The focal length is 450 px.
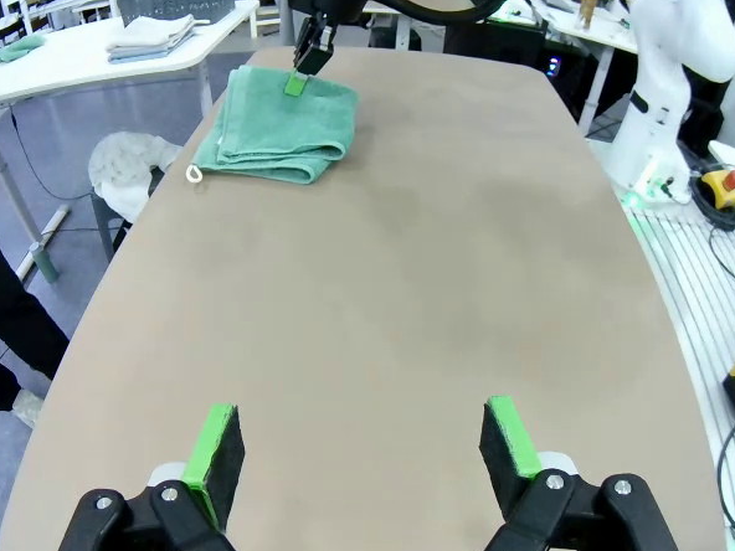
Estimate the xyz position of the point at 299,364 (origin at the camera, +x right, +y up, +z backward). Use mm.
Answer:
(-55, -72, -359)

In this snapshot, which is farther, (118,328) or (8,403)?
(8,403)

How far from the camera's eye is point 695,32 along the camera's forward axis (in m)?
0.504

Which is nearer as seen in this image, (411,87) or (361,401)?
(361,401)

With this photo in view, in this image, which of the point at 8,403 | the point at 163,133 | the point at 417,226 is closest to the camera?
the point at 417,226

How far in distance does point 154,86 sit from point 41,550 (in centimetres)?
322.0

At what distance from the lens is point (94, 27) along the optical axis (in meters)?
1.121

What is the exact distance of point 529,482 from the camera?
0.314 ft

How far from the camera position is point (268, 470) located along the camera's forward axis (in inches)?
11.69

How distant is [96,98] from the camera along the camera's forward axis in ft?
8.786

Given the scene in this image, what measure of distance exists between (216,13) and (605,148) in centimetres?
102.8

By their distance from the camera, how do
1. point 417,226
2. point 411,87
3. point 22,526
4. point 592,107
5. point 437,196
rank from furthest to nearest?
point 592,107
point 411,87
point 437,196
point 417,226
point 22,526

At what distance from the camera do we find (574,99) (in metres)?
2.262

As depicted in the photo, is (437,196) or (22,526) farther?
(437,196)

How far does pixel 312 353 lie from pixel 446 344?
0.373 feet

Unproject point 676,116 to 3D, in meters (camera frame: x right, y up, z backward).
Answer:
(0.567, 0.298, -0.656)

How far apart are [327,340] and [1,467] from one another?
4.692 feet

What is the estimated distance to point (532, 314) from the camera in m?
0.403

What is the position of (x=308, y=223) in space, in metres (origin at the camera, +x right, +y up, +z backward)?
(-0.063, 0.055, -0.475)

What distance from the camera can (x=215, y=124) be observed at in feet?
1.873

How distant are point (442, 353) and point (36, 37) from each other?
5.393 ft

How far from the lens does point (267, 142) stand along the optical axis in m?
0.537

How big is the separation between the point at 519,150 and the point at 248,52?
10.502 feet
